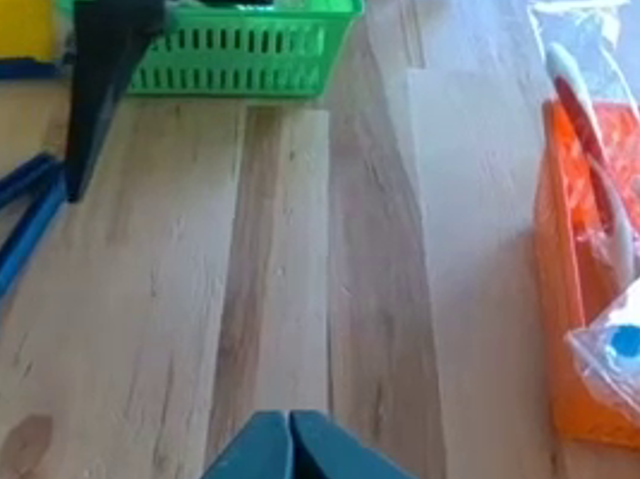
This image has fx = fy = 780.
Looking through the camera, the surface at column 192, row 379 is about 0.30 meters away.
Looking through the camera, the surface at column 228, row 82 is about 0.43 meters away.
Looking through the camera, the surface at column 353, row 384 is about 0.31 meters away.
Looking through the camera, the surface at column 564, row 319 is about 0.29 meters away.
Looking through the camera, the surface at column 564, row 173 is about 0.33 meters away.
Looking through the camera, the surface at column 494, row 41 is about 0.50 meters away.
